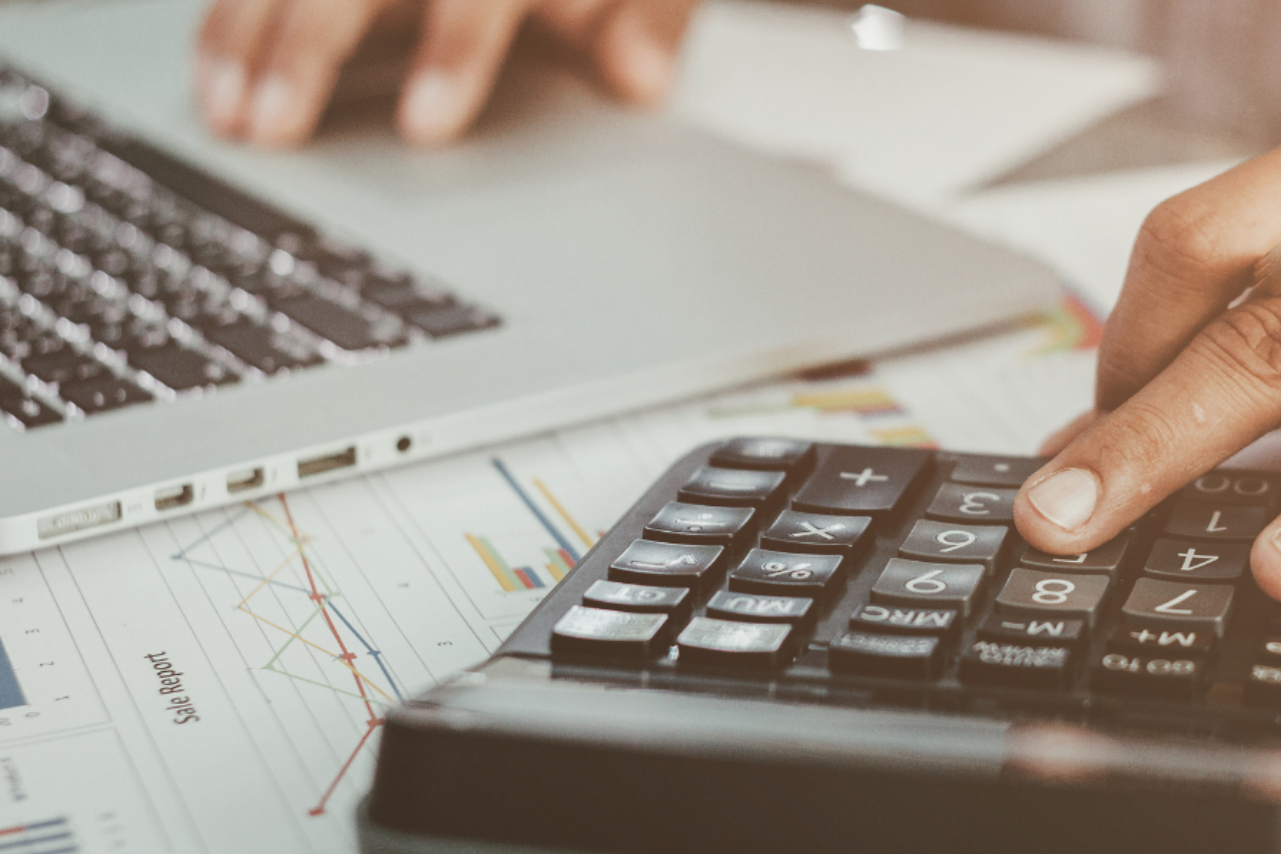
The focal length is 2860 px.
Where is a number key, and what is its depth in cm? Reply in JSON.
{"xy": [1054, 592], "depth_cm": 43.9}
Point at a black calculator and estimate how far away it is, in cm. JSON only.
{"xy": [932, 727], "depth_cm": 40.1}
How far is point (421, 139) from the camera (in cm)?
72.1
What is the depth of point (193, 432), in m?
0.519
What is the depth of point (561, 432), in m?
0.566
